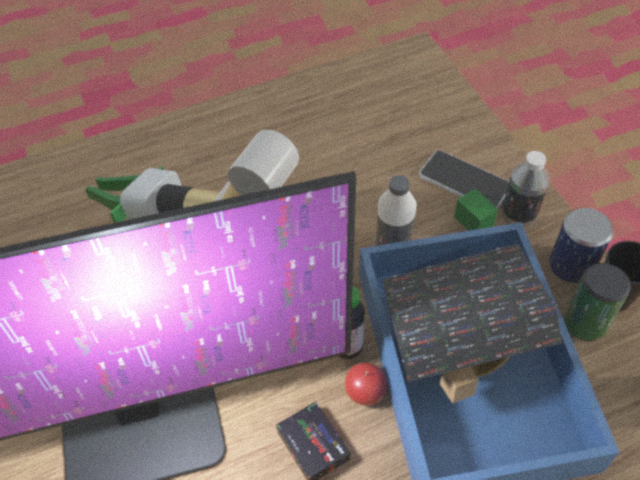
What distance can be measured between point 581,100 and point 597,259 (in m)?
1.415

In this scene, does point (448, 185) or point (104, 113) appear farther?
point (104, 113)

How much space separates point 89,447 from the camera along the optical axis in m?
1.080

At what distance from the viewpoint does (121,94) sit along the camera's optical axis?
8.223ft

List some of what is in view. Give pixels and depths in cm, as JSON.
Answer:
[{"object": "block", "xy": [475, 211], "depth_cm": 126.7}, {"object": "can", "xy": [596, 301], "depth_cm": 108.8}]

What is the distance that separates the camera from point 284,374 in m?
1.152

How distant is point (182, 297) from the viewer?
0.866m

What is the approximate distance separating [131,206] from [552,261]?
661 mm

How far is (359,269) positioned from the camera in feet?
4.052

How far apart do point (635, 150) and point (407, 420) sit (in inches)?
64.03

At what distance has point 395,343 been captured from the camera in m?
1.176

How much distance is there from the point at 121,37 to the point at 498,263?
1978 mm

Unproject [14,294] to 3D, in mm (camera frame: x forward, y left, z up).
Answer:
(783, 309, -55)

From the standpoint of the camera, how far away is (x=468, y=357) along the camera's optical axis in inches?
39.54

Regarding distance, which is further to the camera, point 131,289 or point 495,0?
point 495,0

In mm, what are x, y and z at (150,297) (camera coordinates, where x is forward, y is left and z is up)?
(849, 186, -63)

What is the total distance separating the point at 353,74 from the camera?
60.36 inches

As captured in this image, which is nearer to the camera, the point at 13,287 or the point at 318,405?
the point at 13,287
